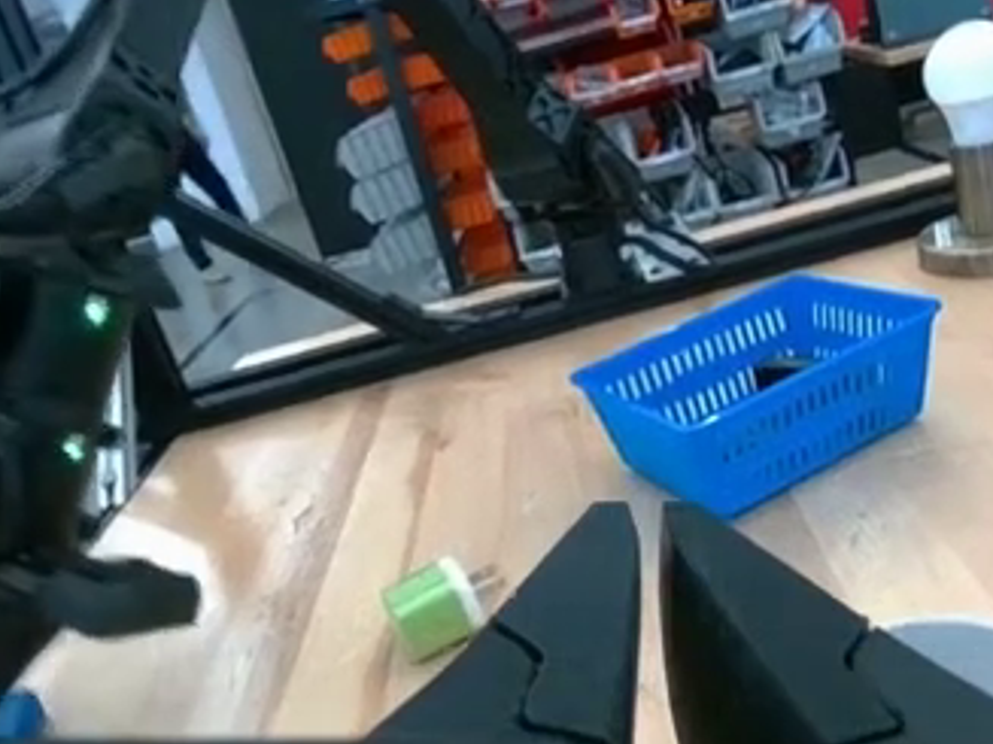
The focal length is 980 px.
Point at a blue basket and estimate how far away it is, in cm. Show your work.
Pixel: (727, 441)
Edge pixels: (622, 458), (934, 316)
Apparent span = √((934 - 622)² + (458 - 316)²) = 343 px
Actual span ≈ 16.3 cm
Distance = focal length × actual span / apparent span = 980 × 16.3 / 343 = 46.6 cm
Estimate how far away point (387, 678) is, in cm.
40.7
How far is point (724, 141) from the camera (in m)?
2.241
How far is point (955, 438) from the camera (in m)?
0.456
